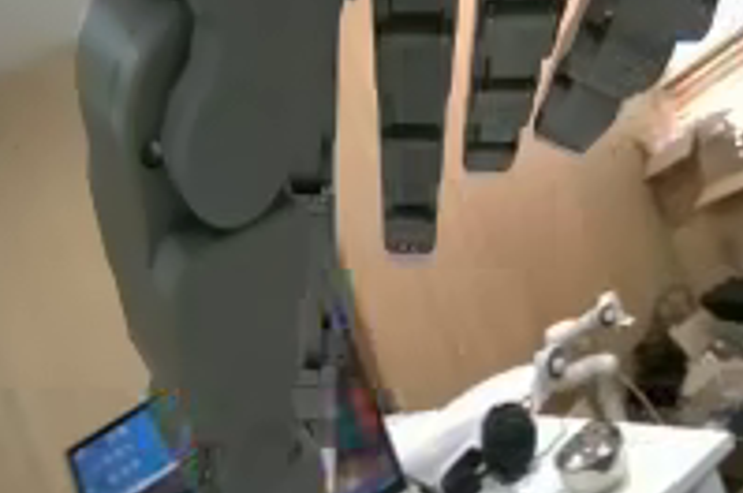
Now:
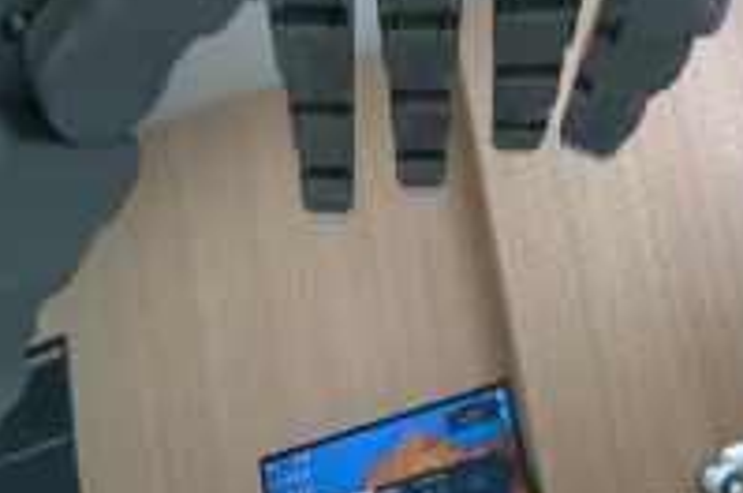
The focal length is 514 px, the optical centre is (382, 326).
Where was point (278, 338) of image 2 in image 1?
[98, 343]
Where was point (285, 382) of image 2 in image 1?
[115, 389]
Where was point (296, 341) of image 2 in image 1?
[121, 341]
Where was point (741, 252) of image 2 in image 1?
[537, 157]
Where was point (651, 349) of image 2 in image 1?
[476, 259]
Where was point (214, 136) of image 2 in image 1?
out of view
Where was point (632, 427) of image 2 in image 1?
[470, 335]
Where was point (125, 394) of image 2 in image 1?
out of view
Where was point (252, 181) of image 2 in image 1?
[37, 173]
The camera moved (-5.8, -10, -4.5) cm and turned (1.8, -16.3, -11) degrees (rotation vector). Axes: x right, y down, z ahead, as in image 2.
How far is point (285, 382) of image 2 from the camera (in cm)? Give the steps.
Match in image 1: (115, 389)
Lens distortion: small, but non-square pixels can throw off triangulation
Depth by eye ≈ 282.6 cm
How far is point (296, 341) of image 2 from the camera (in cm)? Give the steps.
Match in image 1: (121, 341)
Lens distortion: small
Corrected for the turn = (121, 341) rotated by (-1.8, 16.3, 11) degrees = (285, 323)
Parallax in y = 323 − 341 = -18 px
Pixels from centre = 323 − 326 = -3 px
Depth = (focal length × move down − pixels from centre × move ahead) / parallax = (514 × (-10) − (-3) × (-4.5)) / (-18) = (-5140 − 13.5) / (-18) = -5153.5 / (-18) = 286.3 cm
